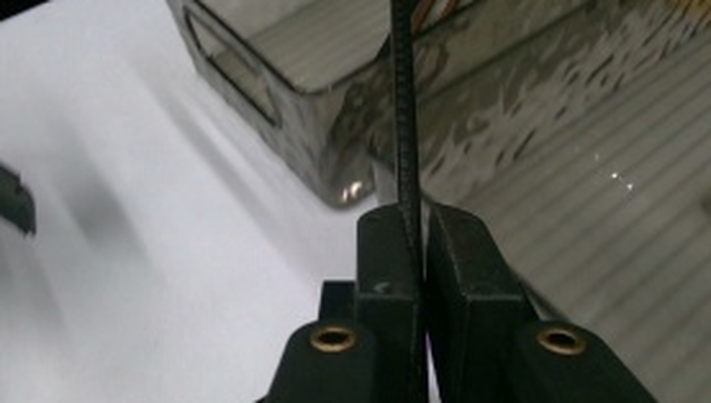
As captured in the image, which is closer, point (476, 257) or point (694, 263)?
point (476, 257)

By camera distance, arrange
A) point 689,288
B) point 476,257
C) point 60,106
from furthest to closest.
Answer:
point 60,106 → point 689,288 → point 476,257

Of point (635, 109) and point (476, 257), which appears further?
point (635, 109)

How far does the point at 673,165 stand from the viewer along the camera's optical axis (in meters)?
0.259

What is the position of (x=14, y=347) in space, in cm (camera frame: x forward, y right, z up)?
(24.4, -15.1, -6.5)

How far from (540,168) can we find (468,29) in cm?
7.7

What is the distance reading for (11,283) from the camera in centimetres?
26.5

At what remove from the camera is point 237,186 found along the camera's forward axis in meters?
0.285

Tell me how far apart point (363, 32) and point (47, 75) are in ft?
0.669

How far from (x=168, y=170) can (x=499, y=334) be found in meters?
0.255

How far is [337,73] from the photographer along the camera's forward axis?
325 mm

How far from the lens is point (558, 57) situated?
0.768 ft

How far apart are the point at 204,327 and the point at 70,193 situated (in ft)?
0.385

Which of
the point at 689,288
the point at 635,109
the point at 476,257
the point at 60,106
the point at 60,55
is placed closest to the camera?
the point at 476,257

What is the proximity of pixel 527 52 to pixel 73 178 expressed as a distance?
0.239 meters

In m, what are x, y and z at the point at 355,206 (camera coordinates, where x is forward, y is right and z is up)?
(0.268, 0.000, -0.003)

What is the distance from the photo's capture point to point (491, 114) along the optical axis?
0.755ft

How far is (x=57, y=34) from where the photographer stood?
383mm

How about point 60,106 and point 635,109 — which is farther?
point 60,106

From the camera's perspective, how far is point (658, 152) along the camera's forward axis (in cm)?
26.4

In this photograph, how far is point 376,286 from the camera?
77 mm

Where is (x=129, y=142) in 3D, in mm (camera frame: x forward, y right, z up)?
(312, -126, 33)

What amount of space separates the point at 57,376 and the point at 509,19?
0.819ft
